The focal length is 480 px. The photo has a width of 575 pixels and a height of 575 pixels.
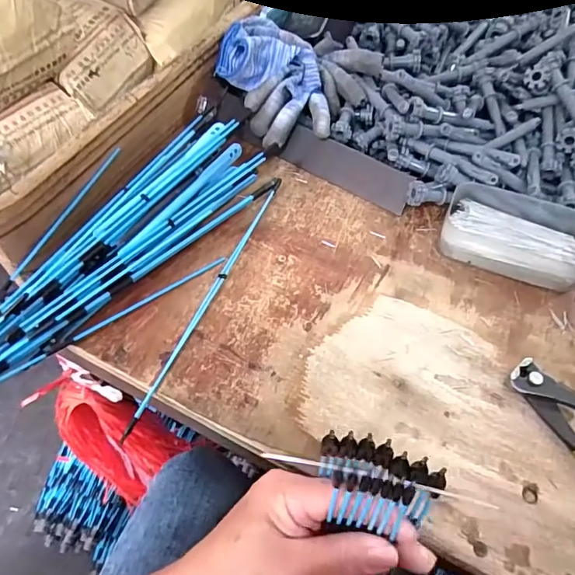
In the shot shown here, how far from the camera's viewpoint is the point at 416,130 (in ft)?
1.45

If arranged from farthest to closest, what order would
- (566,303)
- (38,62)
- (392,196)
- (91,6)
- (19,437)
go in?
(91,6)
(38,62)
(19,437)
(392,196)
(566,303)

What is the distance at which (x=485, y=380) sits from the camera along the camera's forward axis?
354mm

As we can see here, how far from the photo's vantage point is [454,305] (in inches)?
15.31

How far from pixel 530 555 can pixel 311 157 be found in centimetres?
37.2

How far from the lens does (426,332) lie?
0.38 metres

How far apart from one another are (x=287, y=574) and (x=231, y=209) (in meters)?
0.30

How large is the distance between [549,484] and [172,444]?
1.243 feet

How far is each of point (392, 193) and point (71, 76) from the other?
58.54 inches

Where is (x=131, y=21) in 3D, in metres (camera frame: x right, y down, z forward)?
(-0.568, -0.970, 1.734)

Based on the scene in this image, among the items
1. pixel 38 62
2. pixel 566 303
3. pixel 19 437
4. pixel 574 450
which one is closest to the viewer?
pixel 574 450

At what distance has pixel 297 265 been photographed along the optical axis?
16.12 inches

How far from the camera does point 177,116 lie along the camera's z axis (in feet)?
1.50

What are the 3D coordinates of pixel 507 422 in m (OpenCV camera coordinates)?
(0.155, 0.095, 0.335)

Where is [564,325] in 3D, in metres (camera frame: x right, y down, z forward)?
(0.222, 0.030, 0.381)

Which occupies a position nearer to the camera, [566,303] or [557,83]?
[566,303]

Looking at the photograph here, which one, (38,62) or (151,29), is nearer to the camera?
(38,62)

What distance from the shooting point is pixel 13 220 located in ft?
1.08

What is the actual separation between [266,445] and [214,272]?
15.0cm

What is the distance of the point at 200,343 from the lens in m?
0.36

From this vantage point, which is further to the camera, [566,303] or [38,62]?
[38,62]

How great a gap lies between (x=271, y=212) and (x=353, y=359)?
6.39 inches

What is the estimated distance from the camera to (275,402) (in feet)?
1.11
